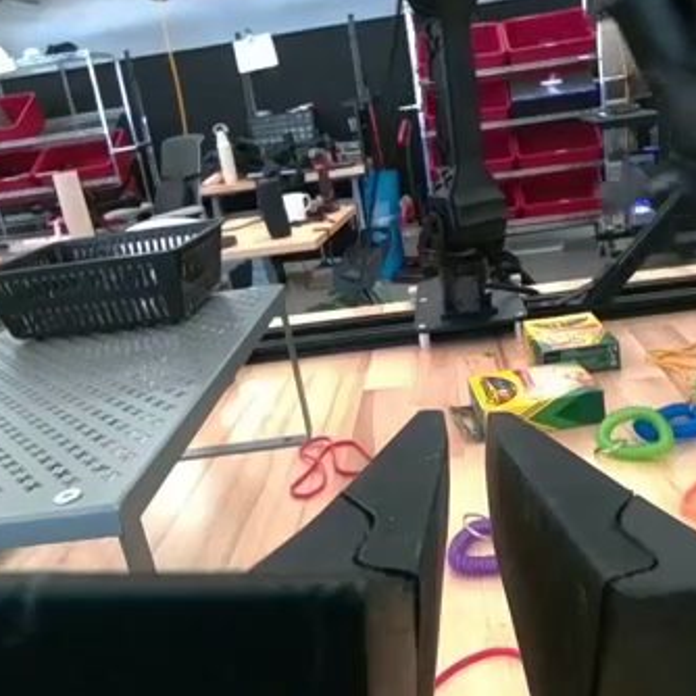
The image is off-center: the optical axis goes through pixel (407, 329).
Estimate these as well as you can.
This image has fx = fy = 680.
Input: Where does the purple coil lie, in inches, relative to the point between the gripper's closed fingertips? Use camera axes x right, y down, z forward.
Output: [1.2, 4.6, 11.0]
